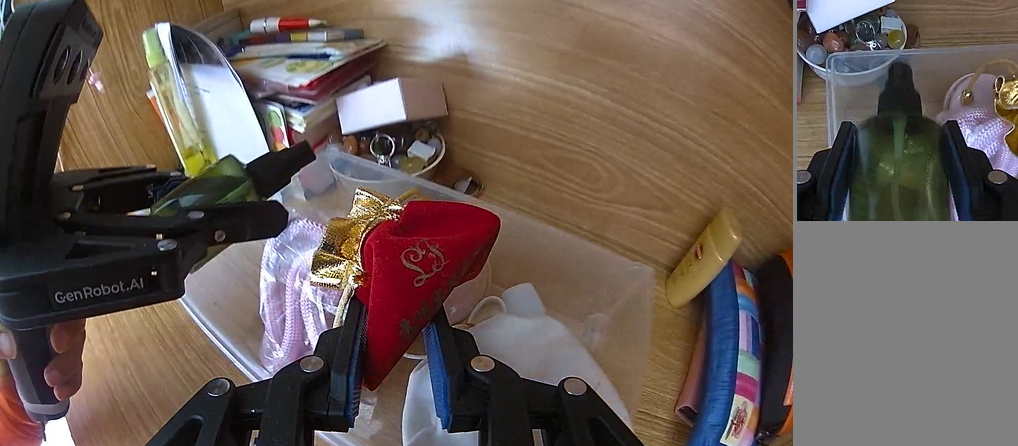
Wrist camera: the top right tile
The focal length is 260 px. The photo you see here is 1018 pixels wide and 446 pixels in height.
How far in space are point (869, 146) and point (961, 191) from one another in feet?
0.128

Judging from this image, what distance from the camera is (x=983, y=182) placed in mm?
82

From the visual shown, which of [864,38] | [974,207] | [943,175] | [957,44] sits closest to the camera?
[974,207]

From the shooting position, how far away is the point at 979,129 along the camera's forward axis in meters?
0.141

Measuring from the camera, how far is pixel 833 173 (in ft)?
0.284

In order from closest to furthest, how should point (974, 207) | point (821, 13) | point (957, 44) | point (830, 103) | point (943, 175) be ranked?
point (974, 207) → point (943, 175) → point (830, 103) → point (821, 13) → point (957, 44)

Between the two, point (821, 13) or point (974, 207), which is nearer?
point (974, 207)

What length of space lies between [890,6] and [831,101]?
165 mm

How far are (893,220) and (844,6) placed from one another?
0.545ft

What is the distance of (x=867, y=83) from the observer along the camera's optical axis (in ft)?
0.730

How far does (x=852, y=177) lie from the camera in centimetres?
9.7

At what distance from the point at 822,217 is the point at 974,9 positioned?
30.8 cm

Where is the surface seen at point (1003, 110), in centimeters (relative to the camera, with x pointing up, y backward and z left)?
(-0.1, -13.7, -5.3)

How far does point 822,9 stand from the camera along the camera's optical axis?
0.187m

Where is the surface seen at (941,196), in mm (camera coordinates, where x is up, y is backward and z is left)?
(-33, -94, -13)

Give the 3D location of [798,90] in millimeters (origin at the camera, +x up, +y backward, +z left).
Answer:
(16, -219, 99)

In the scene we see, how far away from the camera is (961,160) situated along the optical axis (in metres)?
0.093

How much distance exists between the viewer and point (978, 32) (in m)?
0.341

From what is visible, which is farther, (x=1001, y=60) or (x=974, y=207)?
(x=1001, y=60)

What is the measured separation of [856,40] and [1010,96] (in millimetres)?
138

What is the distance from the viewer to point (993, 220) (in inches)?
2.86

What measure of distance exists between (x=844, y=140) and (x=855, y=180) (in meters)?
0.017

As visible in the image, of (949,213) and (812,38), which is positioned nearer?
(949,213)
